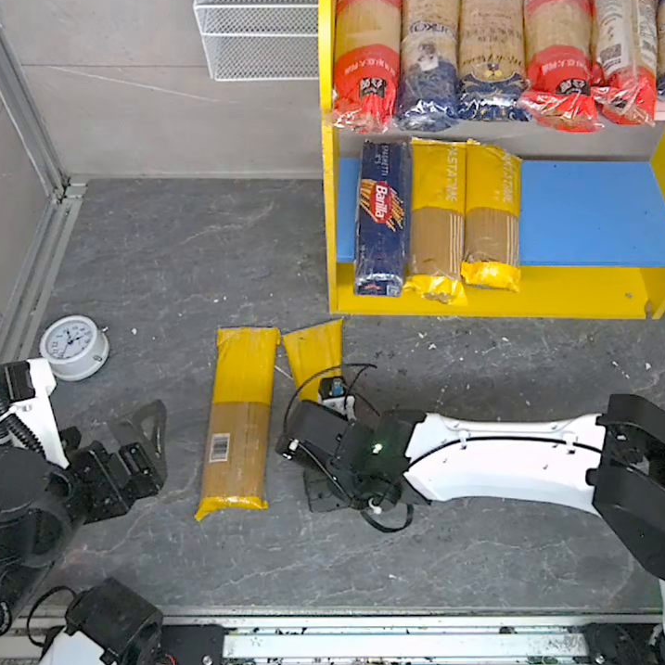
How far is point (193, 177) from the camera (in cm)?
124.9
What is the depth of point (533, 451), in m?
0.53
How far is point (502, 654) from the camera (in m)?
0.76
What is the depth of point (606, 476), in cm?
47.4
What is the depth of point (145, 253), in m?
1.14
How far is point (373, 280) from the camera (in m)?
0.88
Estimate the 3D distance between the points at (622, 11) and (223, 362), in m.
0.69
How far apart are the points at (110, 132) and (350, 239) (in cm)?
51.5
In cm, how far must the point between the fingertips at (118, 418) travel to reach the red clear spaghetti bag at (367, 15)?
51.7
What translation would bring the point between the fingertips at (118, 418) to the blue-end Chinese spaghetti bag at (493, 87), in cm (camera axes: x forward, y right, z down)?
7.5, 36.6, -32.5
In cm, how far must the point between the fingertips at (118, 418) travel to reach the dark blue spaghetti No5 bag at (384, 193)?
48.2
